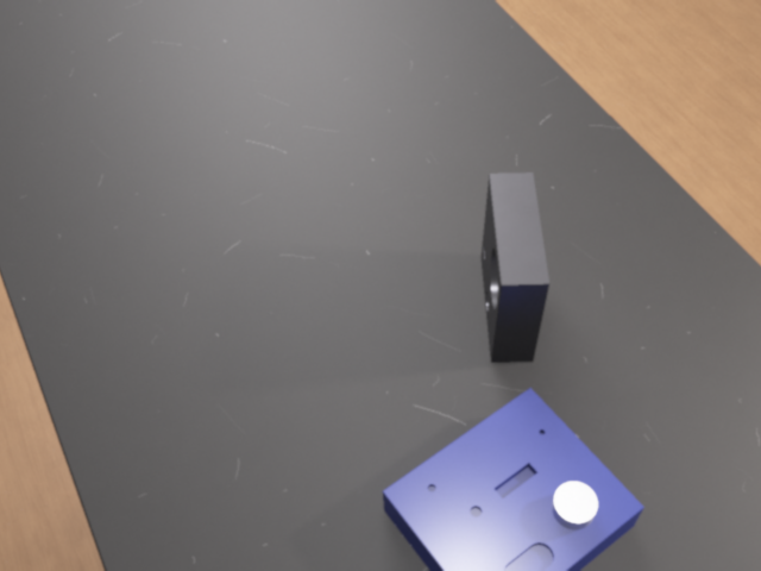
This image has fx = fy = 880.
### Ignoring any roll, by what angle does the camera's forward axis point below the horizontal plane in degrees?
54 deg.

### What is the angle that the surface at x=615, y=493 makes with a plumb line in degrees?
90 deg.

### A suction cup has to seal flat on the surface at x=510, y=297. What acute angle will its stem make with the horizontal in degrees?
0 deg.

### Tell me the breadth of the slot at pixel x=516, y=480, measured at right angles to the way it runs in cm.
1 centimeter.

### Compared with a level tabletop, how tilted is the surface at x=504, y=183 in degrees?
0 deg.

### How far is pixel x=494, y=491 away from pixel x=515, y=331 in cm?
14 centimeters.

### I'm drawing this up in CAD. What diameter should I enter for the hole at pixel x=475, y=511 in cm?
1 centimeter.

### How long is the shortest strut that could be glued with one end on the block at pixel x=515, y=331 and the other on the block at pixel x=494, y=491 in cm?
5 centimeters.

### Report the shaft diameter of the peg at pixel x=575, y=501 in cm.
3 centimeters.

